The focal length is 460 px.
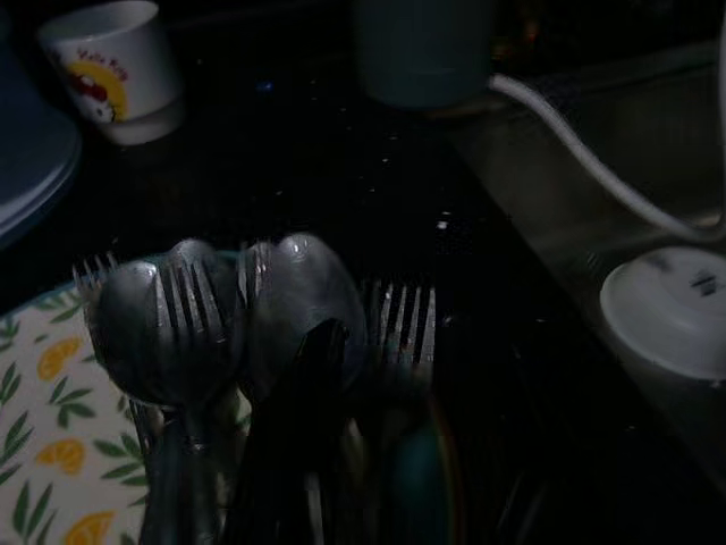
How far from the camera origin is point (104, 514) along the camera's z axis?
0.147 meters

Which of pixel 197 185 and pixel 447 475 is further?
pixel 197 185

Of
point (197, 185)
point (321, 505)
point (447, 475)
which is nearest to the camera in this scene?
point (321, 505)

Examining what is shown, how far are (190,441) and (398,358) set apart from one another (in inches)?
2.87

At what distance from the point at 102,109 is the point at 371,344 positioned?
28.3 cm

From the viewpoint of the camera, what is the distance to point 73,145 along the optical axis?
12.22 inches

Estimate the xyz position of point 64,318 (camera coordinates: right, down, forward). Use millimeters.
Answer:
(-131, 23, 200)

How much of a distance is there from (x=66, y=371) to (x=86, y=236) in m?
0.112

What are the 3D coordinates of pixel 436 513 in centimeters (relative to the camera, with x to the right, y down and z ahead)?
(2.0, 6.8, 12.5)

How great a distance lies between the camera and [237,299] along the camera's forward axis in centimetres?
16.9

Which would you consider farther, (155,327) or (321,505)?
(155,327)

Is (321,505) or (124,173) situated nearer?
(321,505)

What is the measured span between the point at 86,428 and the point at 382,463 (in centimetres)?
11.3

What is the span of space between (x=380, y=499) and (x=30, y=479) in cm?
12.4

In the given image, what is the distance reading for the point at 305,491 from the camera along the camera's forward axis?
68 millimetres

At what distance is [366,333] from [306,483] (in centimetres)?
8.9

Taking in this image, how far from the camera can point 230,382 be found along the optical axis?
0.159 meters

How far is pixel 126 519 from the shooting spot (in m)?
0.145

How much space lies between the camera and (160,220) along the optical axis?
0.900 ft

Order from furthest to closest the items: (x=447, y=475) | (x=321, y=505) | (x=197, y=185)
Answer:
(x=197, y=185), (x=447, y=475), (x=321, y=505)

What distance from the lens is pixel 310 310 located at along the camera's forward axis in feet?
0.489

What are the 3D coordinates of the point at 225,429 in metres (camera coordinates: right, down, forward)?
(-0.046, 0.054, 0.152)

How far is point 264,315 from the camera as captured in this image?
158mm
